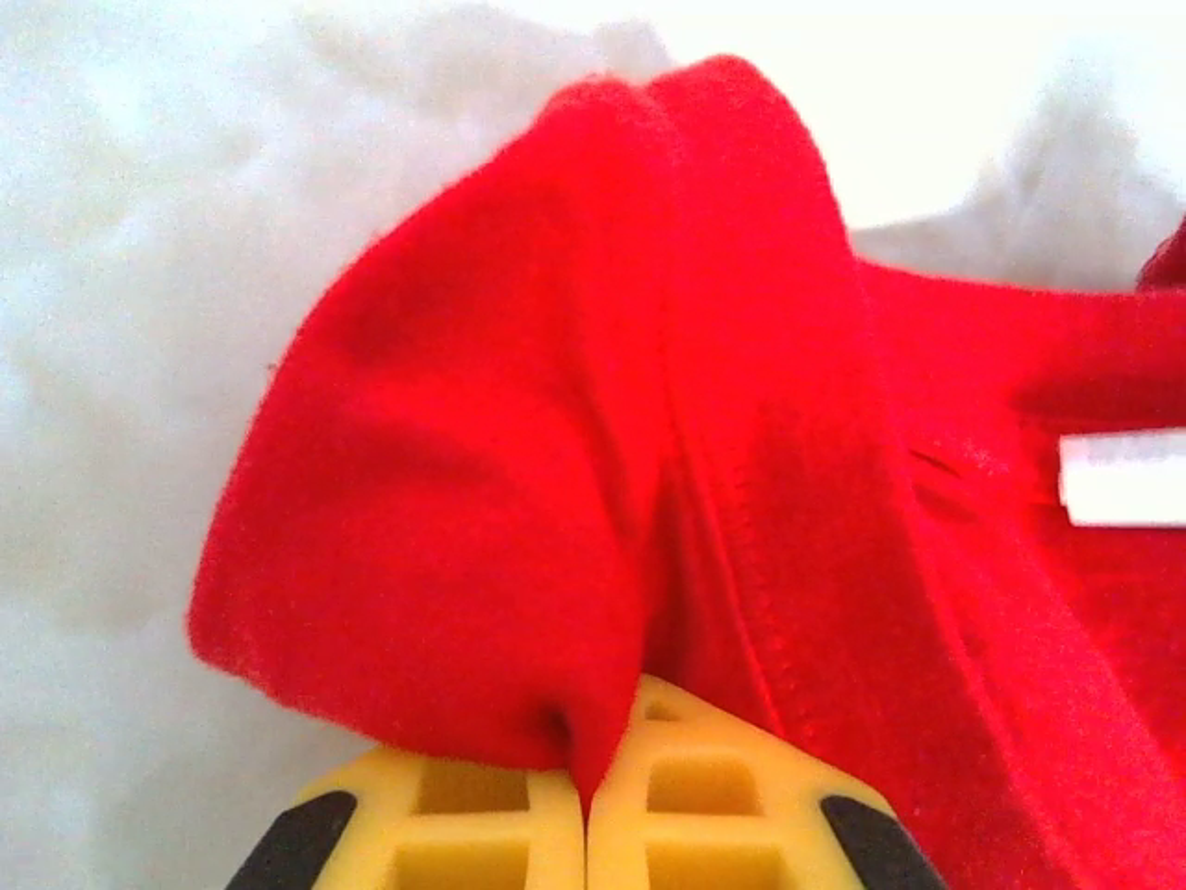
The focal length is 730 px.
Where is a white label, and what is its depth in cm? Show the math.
Location: (1122, 475)
Edges: (1122, 434), (1122, 527)
Apparent span = 527 - 434 = 93 px
True span ≈ 1.3 cm
Depth = focal length × true span / apparent span = 730 × 1.3 / 93 = 10.2 cm
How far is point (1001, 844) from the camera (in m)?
0.084
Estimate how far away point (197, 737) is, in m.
0.082
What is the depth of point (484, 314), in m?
0.079
